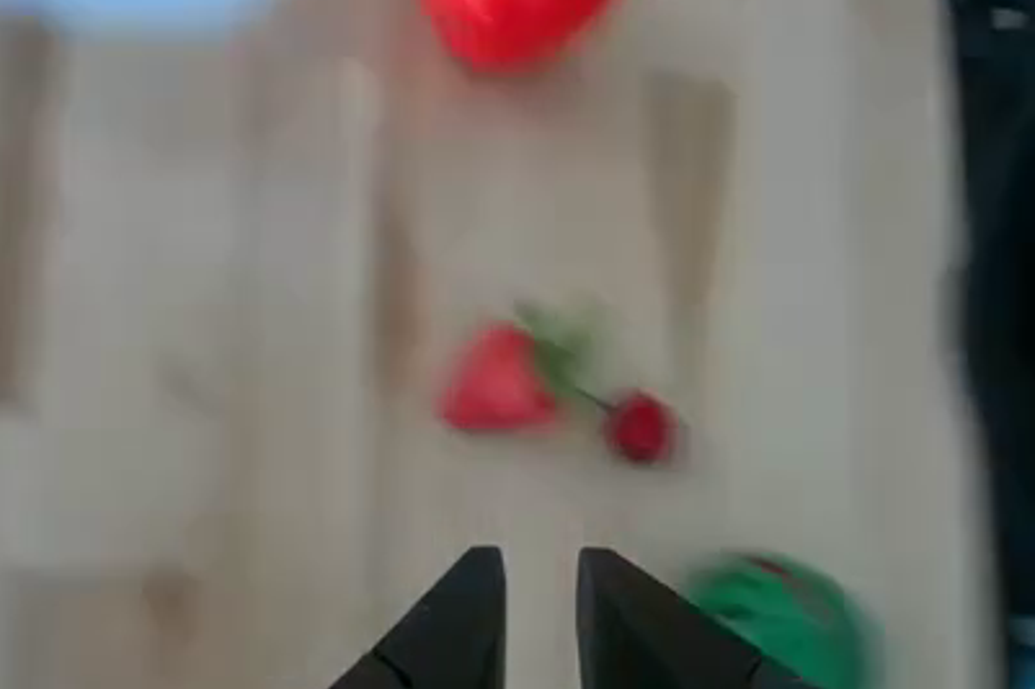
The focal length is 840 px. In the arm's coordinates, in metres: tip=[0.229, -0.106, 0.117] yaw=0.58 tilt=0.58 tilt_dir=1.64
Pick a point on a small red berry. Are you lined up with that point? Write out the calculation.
Small red berry: pixel (641, 424)
Going straight down, the gripper lands at: (377, 582)
Offset right in the image ≈ 0.078 m
Offset up in the image ≈ 0.046 m
Image right, in the arm's axes = (cos(yaw), sin(yaw)) = (cos(0.58), sin(0.58)) = (0.836, 0.548)
Image up, in the arm's axes = (-sin(yaw), cos(yaw)) = (-0.548, 0.836)
Move = offset right · image right + offset up · image up = 0.078 · (0.836, 0.548) + 0.046 · (-0.548, 0.836) = (0.040, 0.081) m
Goal = tip + move = (0.229, -0.106) + (0.040, 0.081) = (0.269, -0.025) m
Distance to move = √(0.040² + 0.081²) = 0.090 m
Lined up (within 0.02 m)? 0.090 ≥ 0.02, so no
